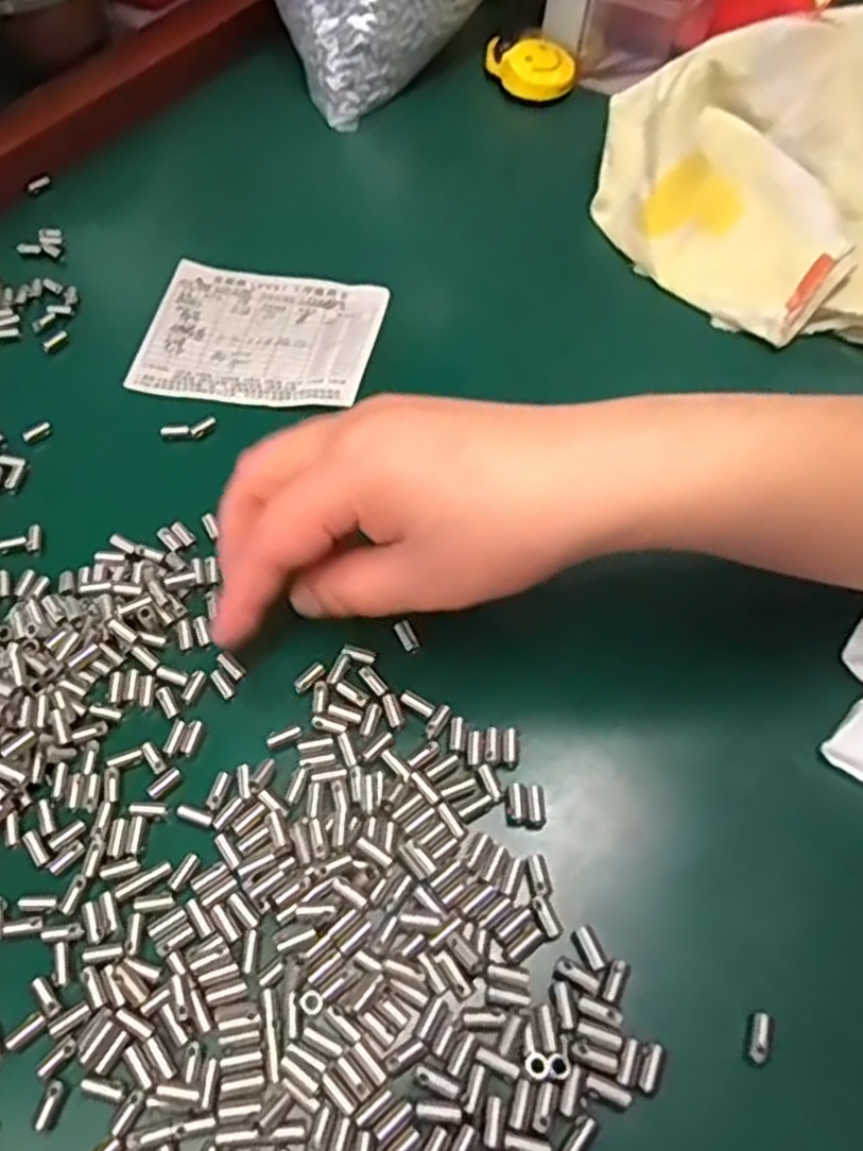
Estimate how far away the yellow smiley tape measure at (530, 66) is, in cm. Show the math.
Edge pixels: (484, 69), (577, 69)
Actual span ≈ 5.6 cm
Apparent span = 577 - 484 = 93 px
Focal length ≈ 820 px
Depth = focal length × actual span / apparent span = 820 × 5.6 / 93 = 49.4 cm
